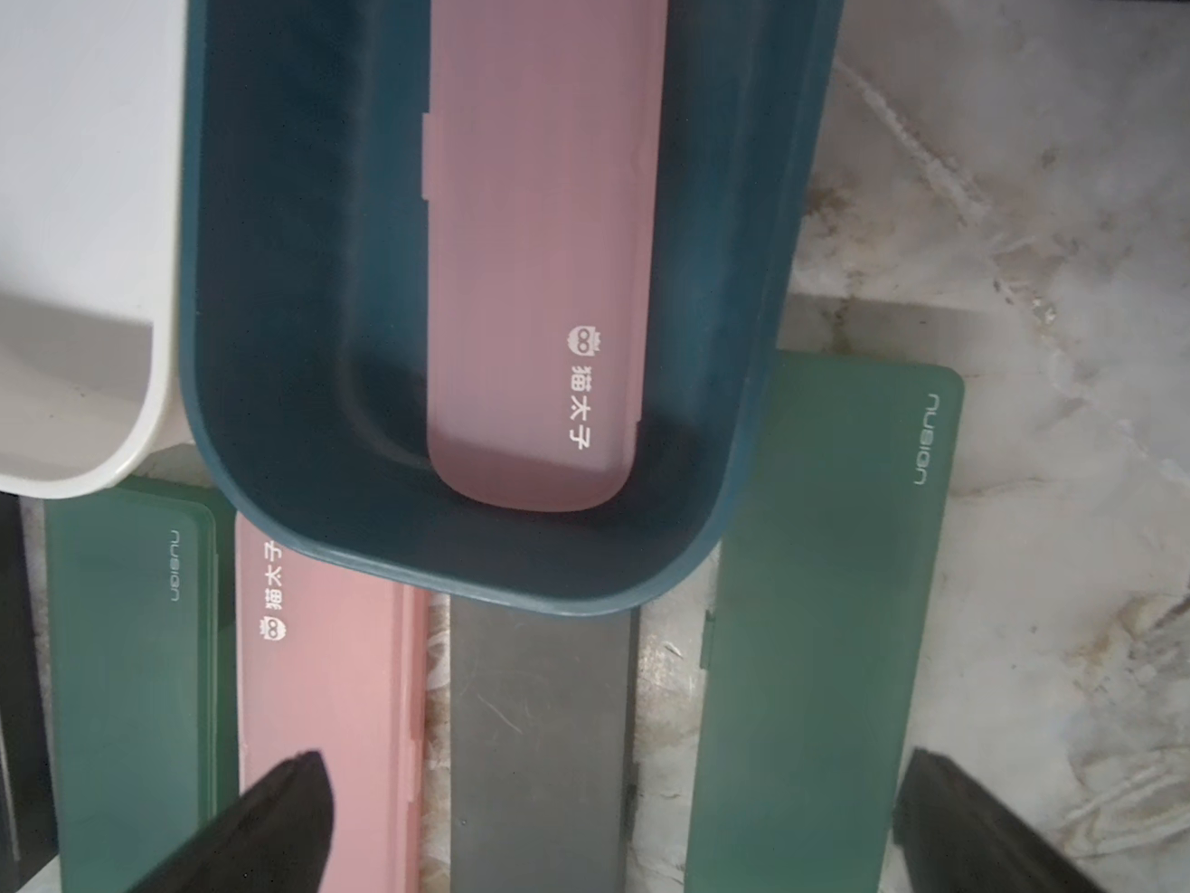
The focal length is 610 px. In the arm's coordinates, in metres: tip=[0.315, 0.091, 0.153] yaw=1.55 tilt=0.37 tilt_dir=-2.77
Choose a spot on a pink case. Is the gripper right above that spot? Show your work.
Pink case: at (543, 232)
Spot straight below the gripper: (659, 605)
Gap right in the image ≈ -0.042 m
Gap up in the image ≈ 0.100 m
Image right, in the arm's axes = (cos(yaw), sin(yaw)) = (cos(1.55), sin(1.55)) = (0.021, 1.000)
Image up, in the arm's axes = (-sin(yaw), cos(yaw)) = (-1.000, 0.021)
Move = gap right × image right + gap up × image up = -0.042 × (0.021, 1.000) + 0.100 × (-1.000, 0.021) = (-0.101, -0.040) m
Target = tip + move = (0.315, 0.091) + (-0.101, -0.040) = (0.214, 0.051) m
Length of the move = √((-0.101)² + (-0.040)²) = 0.109 m
Lined up (within 0.02 m)? 0.109 ≥ 0.02, so no
